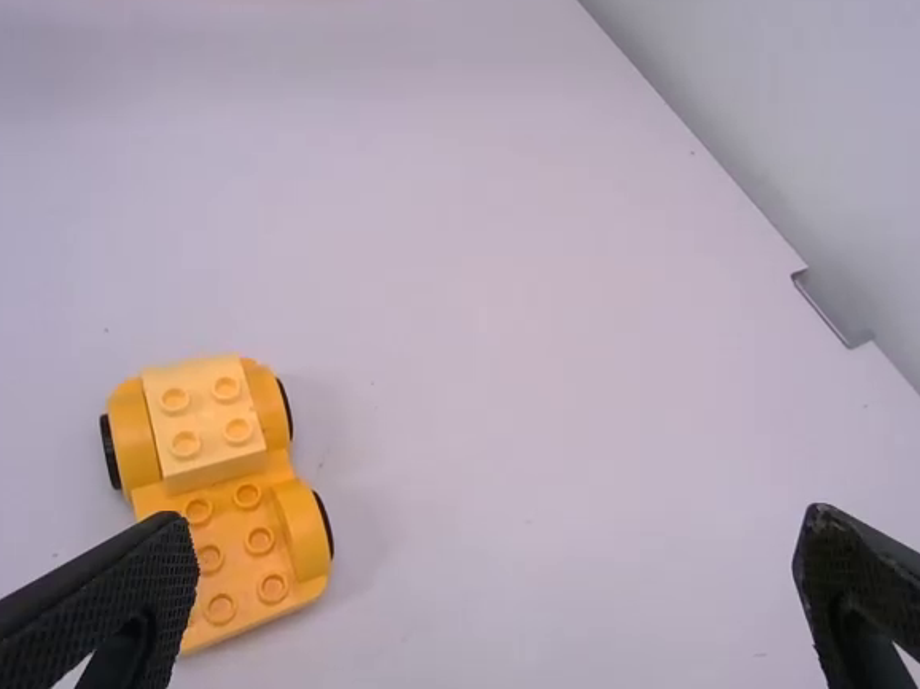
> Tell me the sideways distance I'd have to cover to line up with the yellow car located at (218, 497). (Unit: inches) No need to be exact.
Lining my fingers up with the yellow car located at (218, 497) takes a sideways move of 4 in to the left.
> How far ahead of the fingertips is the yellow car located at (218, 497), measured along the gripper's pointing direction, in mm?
Only counting the approach direction, the yellow car located at (218, 497) is forward of the fingertip plane by 91 mm.
